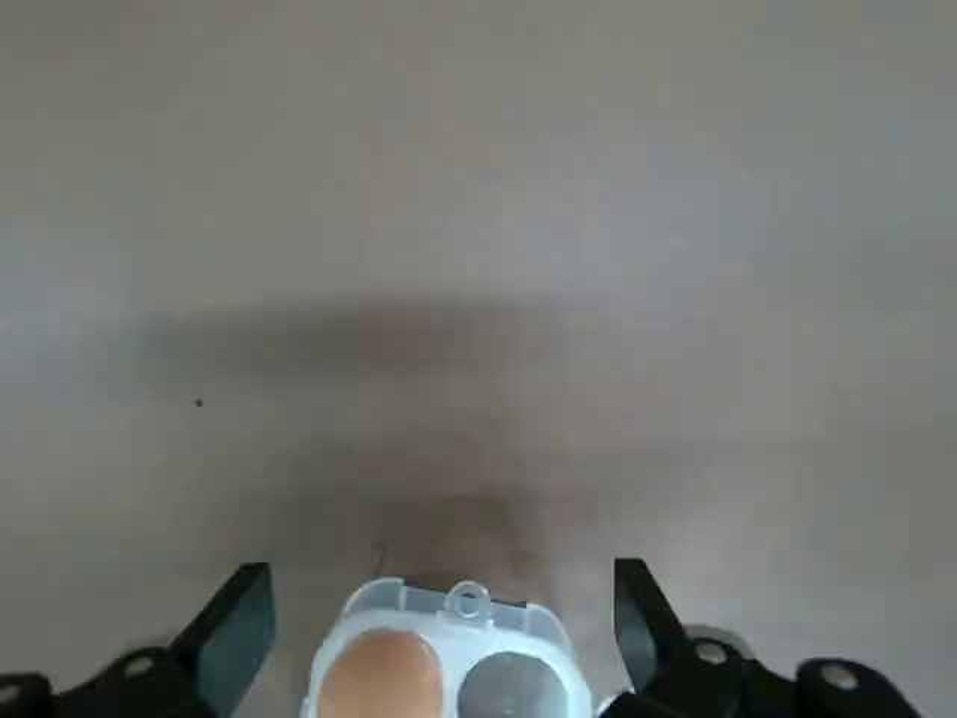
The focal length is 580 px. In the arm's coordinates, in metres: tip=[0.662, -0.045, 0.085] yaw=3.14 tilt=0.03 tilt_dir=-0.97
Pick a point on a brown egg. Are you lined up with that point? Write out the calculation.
Brown egg: pixel (386, 673)
Where the gripper would land: (462, 480)
Offset right in the image: about -0.024 m
Offset up in the image: about -0.052 m
Image right, in the arm's axes = (cos(yaw), sin(yaw)) = (cos(3.14), sin(3.14)) = (-1.000, 0.002)
Image up, in the arm's axes = (-sin(yaw), cos(yaw)) = (-0.002, -1.000)
Move = offset right * image right + offset up * image up = -0.024 * (-1.000, 0.002) + (-0.052) * (-0.002, -1.000) = (0.024, 0.052) m
New position = tip + move = (0.662, -0.045) + (0.024, 0.052) = (0.686, 0.007) m
Distance to move = sqrt(0.024^2 + 0.052^2) = 0.057 m
Lined up (within 0.02 m)? 0.057 >= 0.02, so no
